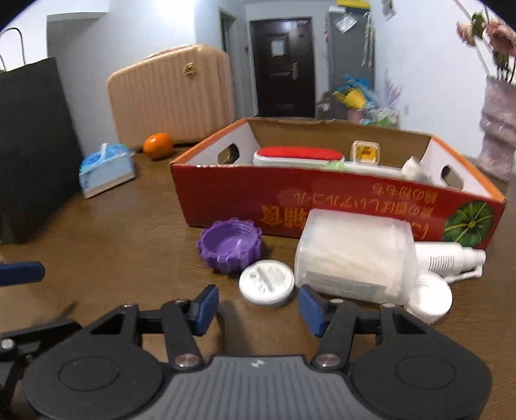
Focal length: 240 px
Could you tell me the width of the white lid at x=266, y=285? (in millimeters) I'd say 40 millimeters.
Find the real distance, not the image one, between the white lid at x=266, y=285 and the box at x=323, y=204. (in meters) About 0.077 meters.
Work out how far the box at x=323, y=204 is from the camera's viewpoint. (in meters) Maybe 0.184 meters.
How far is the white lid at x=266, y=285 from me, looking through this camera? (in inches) Maybe 6.5 inches.
